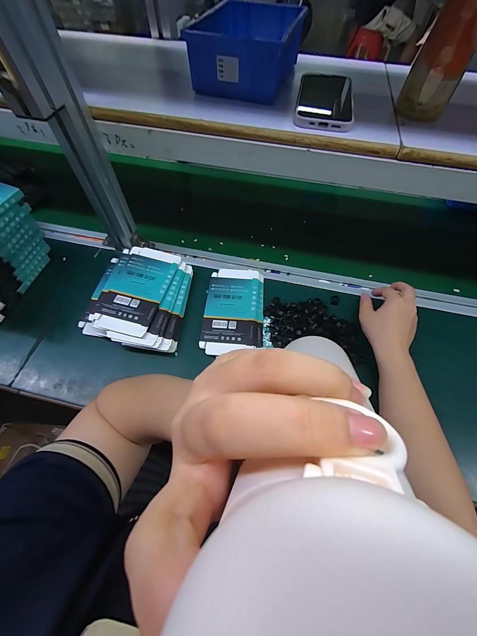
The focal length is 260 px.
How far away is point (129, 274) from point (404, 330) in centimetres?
45.2

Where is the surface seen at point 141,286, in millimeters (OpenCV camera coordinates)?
(-166, -55, 447)

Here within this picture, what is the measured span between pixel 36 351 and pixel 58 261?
7.48 inches

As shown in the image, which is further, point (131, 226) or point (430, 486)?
point (131, 226)

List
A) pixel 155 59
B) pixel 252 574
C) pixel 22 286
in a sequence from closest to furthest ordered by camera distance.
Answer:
pixel 252 574 < pixel 22 286 < pixel 155 59

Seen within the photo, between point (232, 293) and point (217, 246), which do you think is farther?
point (217, 246)

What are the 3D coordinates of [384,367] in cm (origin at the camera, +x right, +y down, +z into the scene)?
(21.1, 7.1, 37.3)

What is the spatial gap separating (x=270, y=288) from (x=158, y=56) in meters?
0.521

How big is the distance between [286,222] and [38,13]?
0.459m

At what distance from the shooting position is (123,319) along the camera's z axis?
1.354ft

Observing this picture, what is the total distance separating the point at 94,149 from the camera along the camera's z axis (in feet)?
1.236

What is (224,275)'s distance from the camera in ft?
1.621

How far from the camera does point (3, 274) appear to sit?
1.429 ft

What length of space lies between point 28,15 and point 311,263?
0.488 meters

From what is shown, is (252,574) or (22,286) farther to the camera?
(22,286)

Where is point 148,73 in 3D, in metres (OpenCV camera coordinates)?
(-0.183, -0.502, 0.535)

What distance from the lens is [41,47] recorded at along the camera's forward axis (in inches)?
10.98

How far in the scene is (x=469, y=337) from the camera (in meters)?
0.428

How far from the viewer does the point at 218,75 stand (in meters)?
0.354

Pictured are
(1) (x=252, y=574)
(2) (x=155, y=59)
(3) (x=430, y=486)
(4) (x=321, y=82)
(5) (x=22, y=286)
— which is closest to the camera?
(1) (x=252, y=574)

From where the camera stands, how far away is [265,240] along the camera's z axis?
0.553 m

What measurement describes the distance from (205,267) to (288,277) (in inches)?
6.41

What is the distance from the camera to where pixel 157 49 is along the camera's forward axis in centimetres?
51.8
